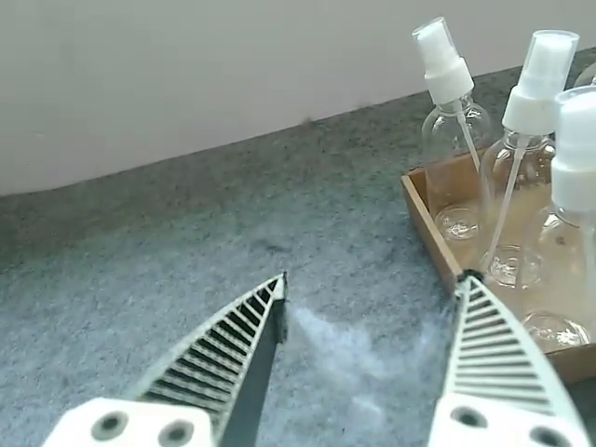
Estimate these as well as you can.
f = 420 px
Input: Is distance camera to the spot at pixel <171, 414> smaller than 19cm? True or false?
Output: True
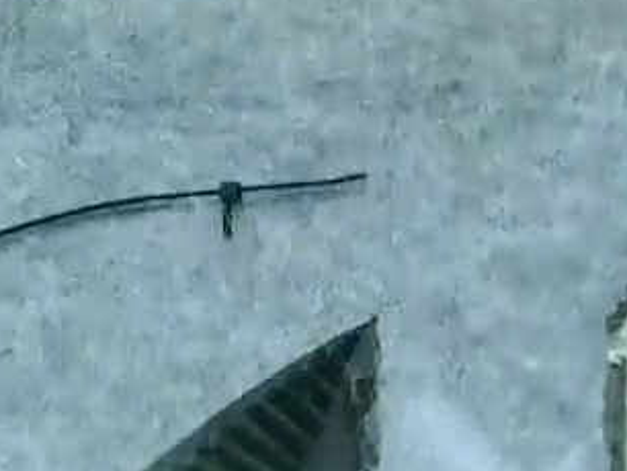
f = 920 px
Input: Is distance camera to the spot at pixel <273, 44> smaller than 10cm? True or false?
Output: False
